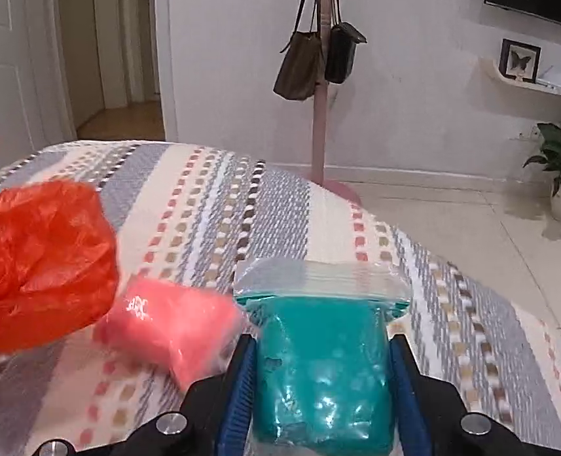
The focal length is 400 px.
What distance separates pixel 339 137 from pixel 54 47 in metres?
1.737

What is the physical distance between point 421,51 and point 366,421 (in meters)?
1.692

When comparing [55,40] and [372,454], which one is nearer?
[372,454]

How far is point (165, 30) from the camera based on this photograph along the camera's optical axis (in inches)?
60.95

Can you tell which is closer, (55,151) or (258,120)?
(55,151)

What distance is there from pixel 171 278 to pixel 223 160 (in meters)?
0.130

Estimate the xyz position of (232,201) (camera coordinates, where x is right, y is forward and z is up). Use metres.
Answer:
(-0.032, 0.272, 0.018)

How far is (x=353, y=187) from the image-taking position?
1.809 m

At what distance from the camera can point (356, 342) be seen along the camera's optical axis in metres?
0.107

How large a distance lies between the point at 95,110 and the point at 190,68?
1702mm

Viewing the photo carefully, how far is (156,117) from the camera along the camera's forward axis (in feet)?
8.936

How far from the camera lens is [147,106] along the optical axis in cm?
295.1

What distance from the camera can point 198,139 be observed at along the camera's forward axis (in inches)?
71.78

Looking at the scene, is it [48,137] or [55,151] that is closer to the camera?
[55,151]

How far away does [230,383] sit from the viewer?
91mm

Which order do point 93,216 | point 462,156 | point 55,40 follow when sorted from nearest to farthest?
point 93,216 < point 462,156 < point 55,40

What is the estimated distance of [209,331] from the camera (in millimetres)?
172

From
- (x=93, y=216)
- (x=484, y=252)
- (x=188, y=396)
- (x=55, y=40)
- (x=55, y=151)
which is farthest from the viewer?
(x=55, y=40)

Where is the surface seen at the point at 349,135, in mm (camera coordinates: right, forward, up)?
(297, 1734, 410)

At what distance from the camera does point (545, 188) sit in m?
1.726

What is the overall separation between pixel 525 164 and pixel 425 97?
0.624 meters

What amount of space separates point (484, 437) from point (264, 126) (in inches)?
69.45

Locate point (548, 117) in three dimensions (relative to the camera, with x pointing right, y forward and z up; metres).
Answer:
(1.240, 1.546, 0.547)
